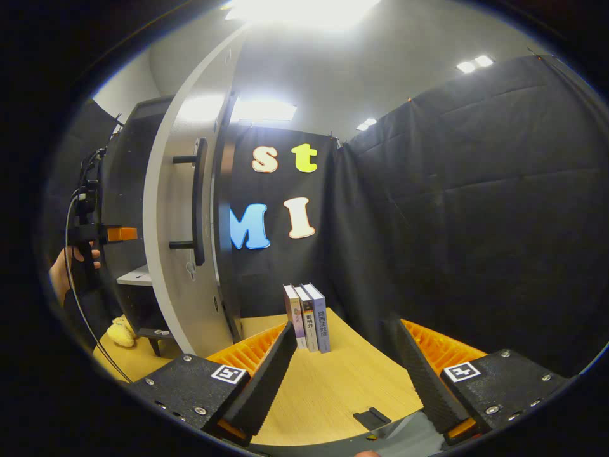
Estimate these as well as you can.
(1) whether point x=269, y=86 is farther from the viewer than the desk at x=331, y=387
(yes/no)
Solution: yes
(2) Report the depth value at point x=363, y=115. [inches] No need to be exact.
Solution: 36
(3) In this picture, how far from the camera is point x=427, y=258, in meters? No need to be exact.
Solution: 0.27
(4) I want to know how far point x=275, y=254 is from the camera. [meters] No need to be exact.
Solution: 0.44
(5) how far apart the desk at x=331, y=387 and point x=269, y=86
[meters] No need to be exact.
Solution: 1.06
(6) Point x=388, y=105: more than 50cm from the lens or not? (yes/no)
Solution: yes
